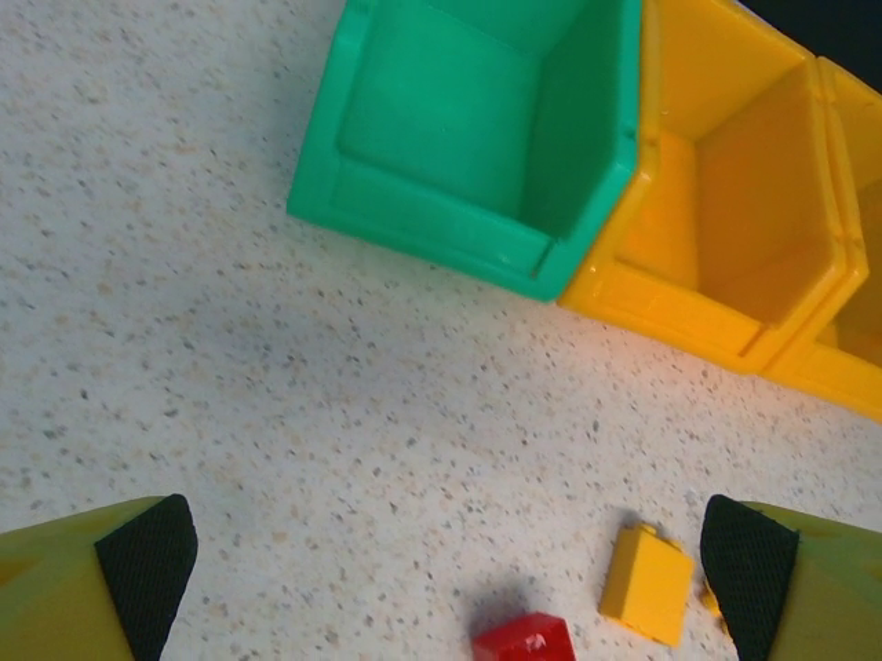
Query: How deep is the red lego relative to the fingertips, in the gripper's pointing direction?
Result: 5.6 cm
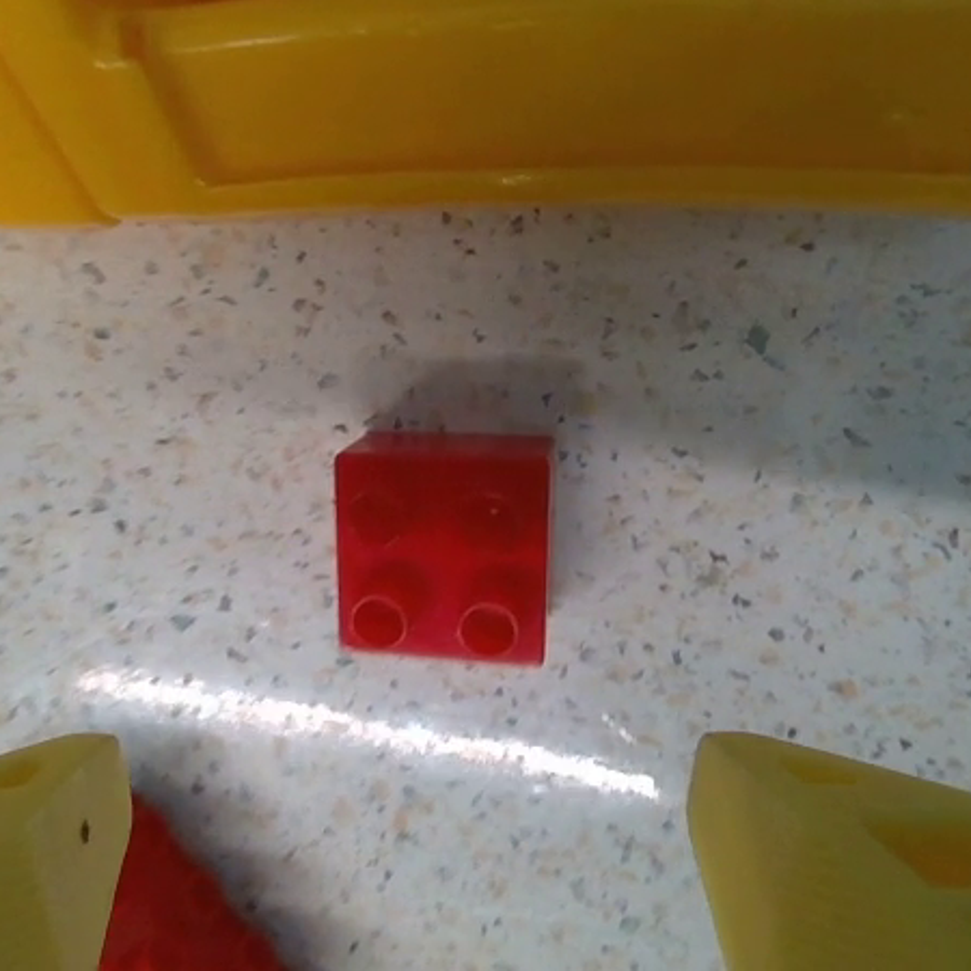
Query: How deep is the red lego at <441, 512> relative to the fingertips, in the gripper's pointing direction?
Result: 3.8 cm
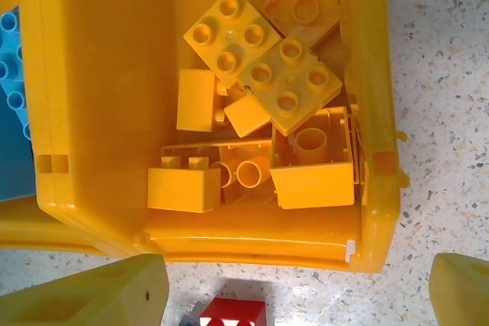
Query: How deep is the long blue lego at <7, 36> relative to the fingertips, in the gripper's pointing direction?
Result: 10.5 cm
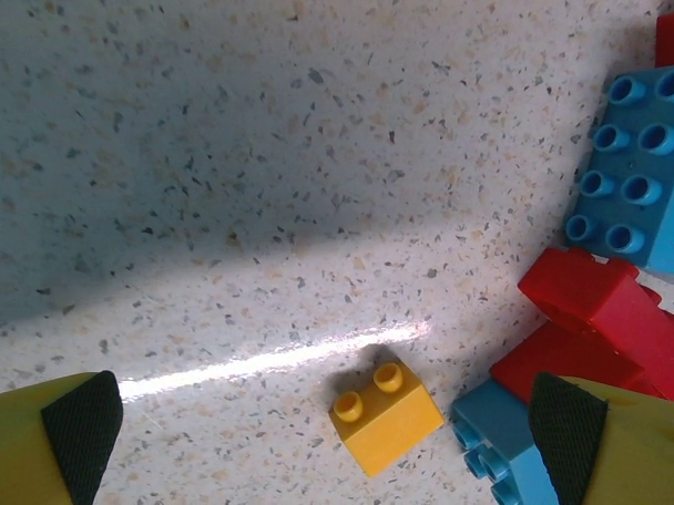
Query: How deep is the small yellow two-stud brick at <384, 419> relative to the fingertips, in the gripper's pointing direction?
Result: 2.8 cm
